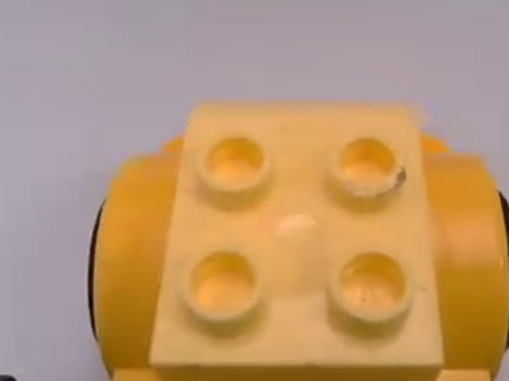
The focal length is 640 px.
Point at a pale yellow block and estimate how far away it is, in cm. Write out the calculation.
Pixel: (279, 203)
Endpoints: (166, 260), (432, 260)
Size in the image = 432 − 166 = 266 px
Actual size ≈ 3.1 cm
Distance from the camera = focal length × actual size / size in the image = 640 × 3.1 / 266 = 7.5 cm
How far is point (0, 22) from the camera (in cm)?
15.4
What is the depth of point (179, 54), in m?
0.15
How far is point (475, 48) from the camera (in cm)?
15.2
